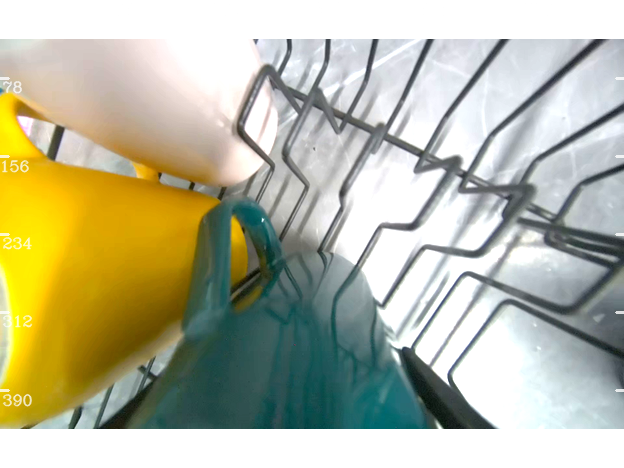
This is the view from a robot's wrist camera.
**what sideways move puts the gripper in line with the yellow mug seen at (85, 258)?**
left: 2.3 inches

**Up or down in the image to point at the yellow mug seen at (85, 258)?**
up

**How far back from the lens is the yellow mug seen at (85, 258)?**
approx. 2.4 inches

